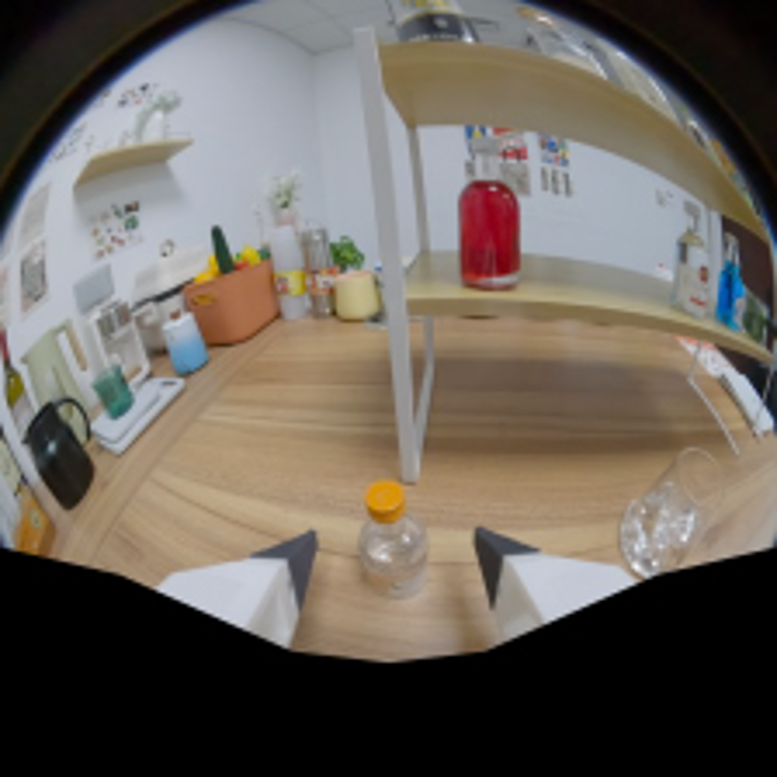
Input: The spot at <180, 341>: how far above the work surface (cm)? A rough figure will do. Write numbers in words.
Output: seven centimetres
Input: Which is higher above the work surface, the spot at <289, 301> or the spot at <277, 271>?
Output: the spot at <277, 271>
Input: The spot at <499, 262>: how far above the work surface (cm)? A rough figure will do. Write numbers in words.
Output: eighteen centimetres
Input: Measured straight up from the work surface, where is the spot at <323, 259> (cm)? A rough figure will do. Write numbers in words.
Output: thirteen centimetres
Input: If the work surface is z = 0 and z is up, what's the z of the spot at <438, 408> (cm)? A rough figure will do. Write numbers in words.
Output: zero centimetres
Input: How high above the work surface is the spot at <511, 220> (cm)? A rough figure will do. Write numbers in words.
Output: twenty centimetres
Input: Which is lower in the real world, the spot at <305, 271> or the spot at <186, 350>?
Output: the spot at <186, 350>
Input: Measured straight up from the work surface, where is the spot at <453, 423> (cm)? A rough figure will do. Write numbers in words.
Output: zero centimetres
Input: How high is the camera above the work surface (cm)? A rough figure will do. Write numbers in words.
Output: twenty-one centimetres
